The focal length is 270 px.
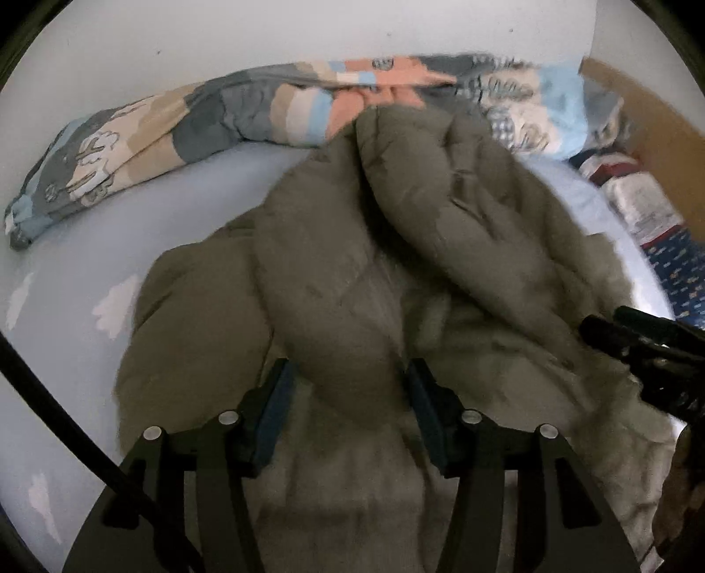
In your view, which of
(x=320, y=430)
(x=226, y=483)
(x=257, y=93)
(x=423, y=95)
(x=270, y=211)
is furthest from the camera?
(x=423, y=95)

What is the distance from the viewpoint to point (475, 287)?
12.2cm

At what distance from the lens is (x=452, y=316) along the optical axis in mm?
134

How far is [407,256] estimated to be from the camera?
15.0 cm

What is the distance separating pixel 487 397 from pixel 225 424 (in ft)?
0.35

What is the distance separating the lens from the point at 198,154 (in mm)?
376

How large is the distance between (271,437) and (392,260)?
0.11 m

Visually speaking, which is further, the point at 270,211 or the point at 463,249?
the point at 270,211

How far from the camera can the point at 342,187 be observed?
15.1 cm

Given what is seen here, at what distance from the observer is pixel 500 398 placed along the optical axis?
10.3cm

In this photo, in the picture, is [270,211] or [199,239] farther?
[199,239]

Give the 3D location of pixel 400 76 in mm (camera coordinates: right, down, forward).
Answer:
(97, -417, 388)

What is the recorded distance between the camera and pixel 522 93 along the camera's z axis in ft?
1.22

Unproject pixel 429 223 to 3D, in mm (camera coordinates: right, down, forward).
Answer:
(39, -34, 124)

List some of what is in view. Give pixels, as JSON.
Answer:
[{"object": "white wall", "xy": [265, 30]}]

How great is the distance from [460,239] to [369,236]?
5.0cm

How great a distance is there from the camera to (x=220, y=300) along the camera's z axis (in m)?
0.15

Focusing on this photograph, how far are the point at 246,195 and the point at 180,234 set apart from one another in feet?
0.34
